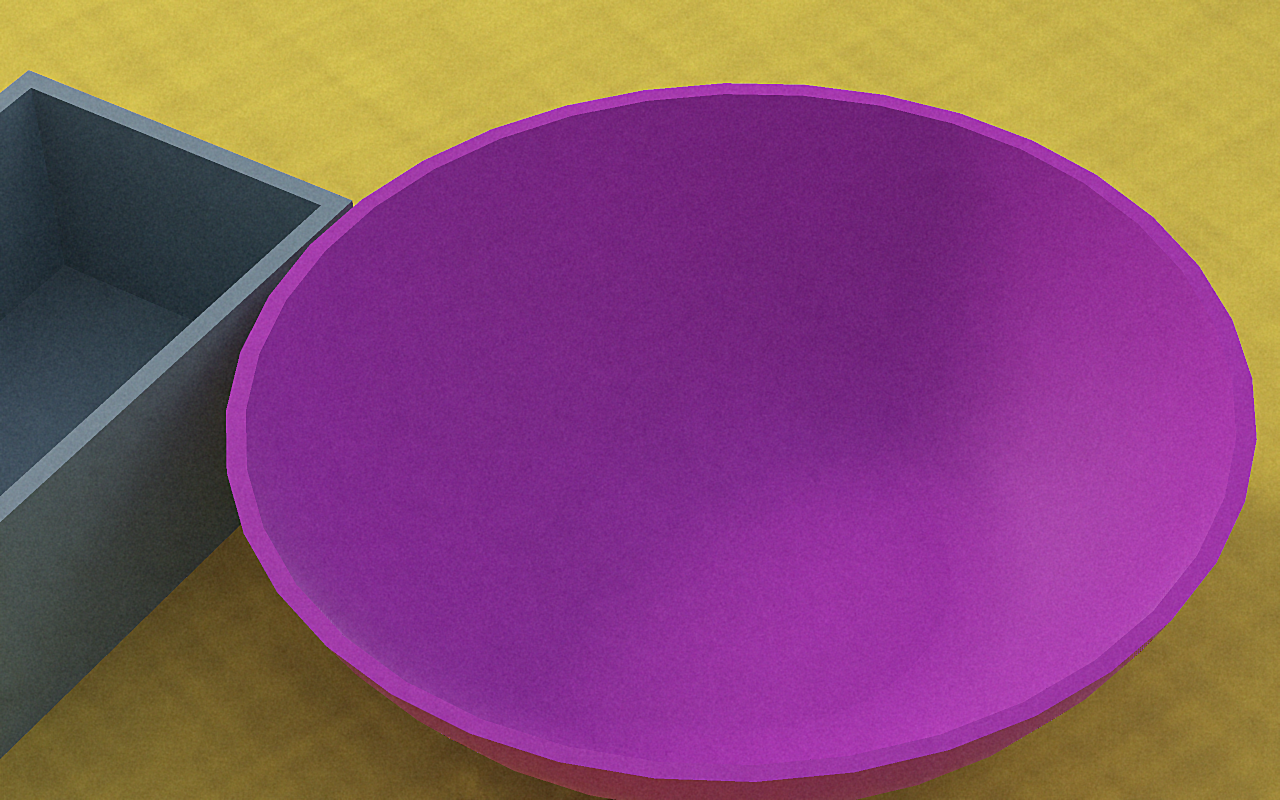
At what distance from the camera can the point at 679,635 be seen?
1.795ft

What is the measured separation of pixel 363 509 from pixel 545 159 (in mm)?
71

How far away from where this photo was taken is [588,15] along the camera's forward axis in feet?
2.213

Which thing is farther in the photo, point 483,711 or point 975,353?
point 975,353

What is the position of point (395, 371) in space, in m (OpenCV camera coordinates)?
(-0.039, -0.005, 0.567)

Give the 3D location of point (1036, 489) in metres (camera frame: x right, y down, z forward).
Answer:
(0.063, 0.014, 0.560)

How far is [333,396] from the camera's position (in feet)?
1.821

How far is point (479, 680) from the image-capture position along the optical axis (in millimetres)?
535

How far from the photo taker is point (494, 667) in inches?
21.30

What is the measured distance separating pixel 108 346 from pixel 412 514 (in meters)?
0.077

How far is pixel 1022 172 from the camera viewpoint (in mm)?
572

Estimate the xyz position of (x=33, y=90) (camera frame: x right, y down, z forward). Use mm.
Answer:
(-102, -52, 594)

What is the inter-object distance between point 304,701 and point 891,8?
0.202 meters

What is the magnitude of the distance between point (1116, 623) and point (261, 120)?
8.36 inches

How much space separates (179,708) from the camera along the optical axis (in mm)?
545

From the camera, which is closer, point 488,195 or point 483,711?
point 483,711

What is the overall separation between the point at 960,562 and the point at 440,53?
0.168m

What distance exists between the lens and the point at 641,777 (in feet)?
1.560

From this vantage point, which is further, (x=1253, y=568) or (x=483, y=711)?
(x=1253, y=568)

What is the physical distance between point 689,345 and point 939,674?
80 mm

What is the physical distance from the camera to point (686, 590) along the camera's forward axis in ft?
1.819
